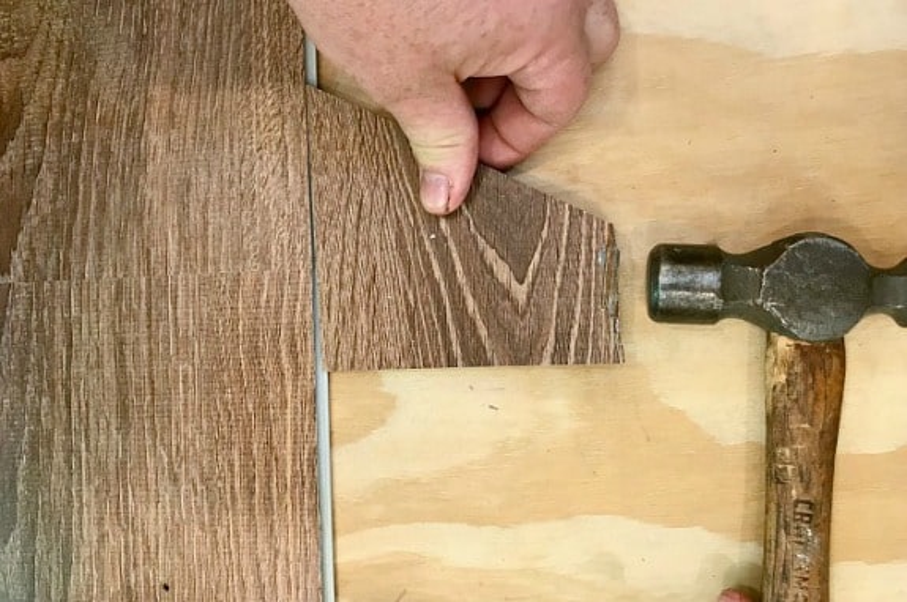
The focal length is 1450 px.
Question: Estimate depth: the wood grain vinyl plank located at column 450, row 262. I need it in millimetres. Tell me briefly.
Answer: Close to 640 mm.

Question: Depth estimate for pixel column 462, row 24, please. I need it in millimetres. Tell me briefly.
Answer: About 541 mm.

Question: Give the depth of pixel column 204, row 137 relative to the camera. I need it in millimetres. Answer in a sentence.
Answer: Pixel column 204, row 137 sits about 640 mm away.

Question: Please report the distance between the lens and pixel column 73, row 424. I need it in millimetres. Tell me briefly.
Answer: Somewhere near 639 mm.

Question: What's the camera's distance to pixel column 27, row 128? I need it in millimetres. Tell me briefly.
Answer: About 641 mm.

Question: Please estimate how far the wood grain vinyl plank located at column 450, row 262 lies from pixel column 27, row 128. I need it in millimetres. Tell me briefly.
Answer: Looks like 196 mm.

